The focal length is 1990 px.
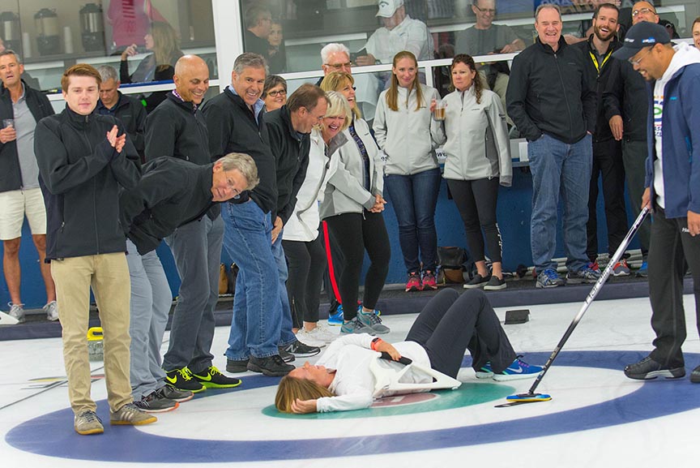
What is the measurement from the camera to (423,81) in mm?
17047

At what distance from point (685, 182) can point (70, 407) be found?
3.46m

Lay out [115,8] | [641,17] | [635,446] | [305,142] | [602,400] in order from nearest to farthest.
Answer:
[635,446] < [602,400] < [305,142] < [641,17] < [115,8]

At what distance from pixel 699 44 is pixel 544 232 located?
181 centimetres

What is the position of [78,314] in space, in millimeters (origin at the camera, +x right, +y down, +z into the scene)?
(-1191, 352, 8758)

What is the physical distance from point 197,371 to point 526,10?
7.03 m

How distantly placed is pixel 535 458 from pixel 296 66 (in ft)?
34.7

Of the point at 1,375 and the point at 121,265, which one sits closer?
the point at 121,265

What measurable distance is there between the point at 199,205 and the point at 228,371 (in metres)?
2.53

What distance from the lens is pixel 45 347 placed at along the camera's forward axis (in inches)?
585

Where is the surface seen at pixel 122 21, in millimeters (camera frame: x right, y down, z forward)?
(-2000, -1868, 17547)

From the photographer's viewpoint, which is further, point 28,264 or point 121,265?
point 28,264

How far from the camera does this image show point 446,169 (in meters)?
15.7

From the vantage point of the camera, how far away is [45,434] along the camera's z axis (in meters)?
9.20

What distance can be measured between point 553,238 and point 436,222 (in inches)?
84.2

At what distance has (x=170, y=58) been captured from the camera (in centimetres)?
1742

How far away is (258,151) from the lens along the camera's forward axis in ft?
36.1

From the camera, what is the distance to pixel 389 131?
15930 mm

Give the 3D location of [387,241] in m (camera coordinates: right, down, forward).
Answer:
(0.26, 0.05, 13.57)

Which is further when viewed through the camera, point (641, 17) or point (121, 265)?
point (641, 17)

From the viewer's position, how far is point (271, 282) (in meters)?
11.0

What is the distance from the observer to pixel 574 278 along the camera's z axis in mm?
15187

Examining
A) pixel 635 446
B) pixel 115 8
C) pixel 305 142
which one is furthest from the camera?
pixel 115 8
